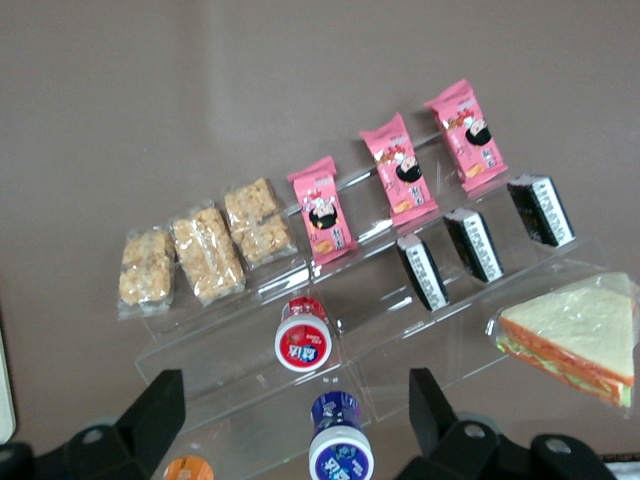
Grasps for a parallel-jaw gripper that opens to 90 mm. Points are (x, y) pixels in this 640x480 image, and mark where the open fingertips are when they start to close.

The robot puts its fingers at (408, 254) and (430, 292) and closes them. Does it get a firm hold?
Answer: No

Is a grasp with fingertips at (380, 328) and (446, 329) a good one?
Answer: No

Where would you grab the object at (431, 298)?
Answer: [[398, 283], [440, 263]]

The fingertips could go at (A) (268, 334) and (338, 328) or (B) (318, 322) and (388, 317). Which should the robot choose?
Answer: A

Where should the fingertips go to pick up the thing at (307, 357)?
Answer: [[268, 332], [339, 336]]

